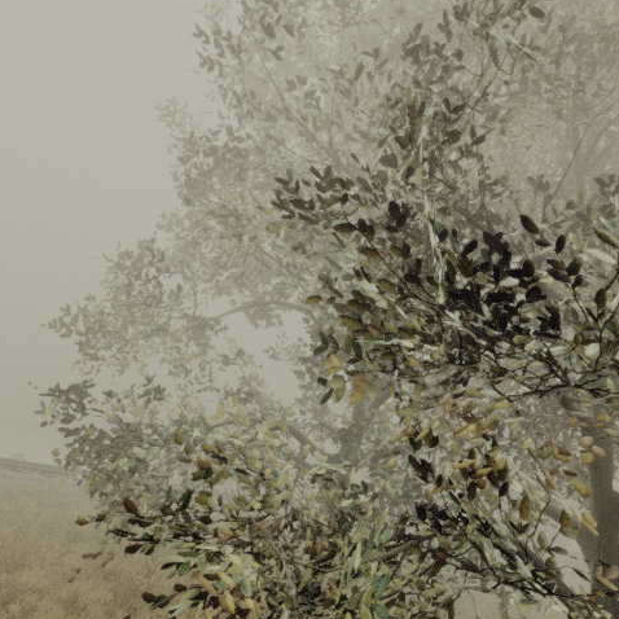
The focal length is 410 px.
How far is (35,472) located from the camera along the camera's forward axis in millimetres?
18488

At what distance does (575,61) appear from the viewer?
460cm

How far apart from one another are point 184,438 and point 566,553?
6.53 m

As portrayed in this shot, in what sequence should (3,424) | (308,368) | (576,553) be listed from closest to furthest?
(308,368) < (576,553) < (3,424)

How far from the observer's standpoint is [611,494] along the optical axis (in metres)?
5.37

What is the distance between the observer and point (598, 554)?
541cm

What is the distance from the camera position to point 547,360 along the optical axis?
263 cm

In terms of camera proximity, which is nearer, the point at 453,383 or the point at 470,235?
the point at 453,383

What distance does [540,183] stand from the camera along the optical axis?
516 centimetres

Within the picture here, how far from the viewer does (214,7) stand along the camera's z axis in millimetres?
8982

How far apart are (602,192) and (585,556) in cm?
496

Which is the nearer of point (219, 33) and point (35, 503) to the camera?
point (219, 33)

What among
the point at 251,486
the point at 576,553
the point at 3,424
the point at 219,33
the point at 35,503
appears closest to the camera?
the point at 251,486

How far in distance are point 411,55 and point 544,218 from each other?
2557mm

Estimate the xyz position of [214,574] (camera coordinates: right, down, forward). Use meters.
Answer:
(-0.97, 2.77, 4.61)

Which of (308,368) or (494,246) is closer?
(494,246)

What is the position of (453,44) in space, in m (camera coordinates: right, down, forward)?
(2.92, -5.33, 7.84)

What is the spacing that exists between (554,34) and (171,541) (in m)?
6.52
